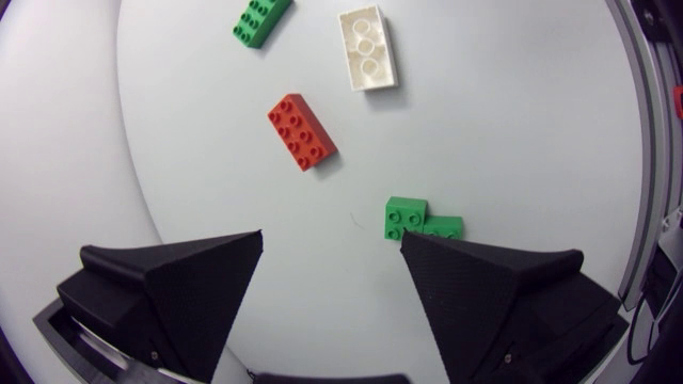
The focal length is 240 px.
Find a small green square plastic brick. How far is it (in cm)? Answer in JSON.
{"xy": [407, 209], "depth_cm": 17.7}
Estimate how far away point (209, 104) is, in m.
0.270
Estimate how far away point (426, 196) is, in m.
0.186
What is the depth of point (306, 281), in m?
0.278
